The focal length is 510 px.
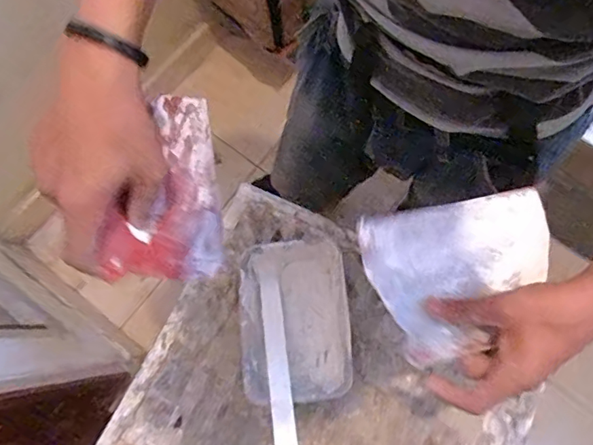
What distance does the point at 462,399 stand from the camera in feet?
1.339

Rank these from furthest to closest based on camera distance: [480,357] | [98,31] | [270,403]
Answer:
[270,403] > [480,357] > [98,31]

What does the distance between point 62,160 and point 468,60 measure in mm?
319

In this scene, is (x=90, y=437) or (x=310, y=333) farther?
(x=90, y=437)

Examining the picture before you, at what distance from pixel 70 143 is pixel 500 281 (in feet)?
1.179

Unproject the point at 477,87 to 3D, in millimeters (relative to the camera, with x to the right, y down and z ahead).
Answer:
(162, -121, 429)

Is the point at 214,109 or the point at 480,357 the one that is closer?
the point at 480,357

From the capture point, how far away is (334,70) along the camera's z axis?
1.961ft

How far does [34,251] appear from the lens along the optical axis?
159.6 centimetres

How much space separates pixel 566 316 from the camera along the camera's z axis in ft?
1.249

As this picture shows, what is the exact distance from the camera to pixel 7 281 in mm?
1430

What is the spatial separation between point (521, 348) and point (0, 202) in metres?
1.432

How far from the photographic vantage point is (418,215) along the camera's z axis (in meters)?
0.443

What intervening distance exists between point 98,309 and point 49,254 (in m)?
0.216

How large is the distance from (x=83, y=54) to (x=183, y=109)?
144mm

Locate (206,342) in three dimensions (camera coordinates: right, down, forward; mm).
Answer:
(-106, 143, 638)

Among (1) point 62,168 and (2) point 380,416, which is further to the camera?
(2) point 380,416

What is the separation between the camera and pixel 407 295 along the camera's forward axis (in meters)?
0.430

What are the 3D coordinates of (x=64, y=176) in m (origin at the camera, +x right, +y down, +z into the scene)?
(-0.160, -0.033, 0.376)

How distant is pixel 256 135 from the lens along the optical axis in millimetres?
1645

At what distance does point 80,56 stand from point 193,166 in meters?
0.165

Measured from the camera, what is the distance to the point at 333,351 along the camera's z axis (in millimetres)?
617

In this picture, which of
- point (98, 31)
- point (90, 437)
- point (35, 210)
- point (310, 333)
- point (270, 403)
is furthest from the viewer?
point (35, 210)
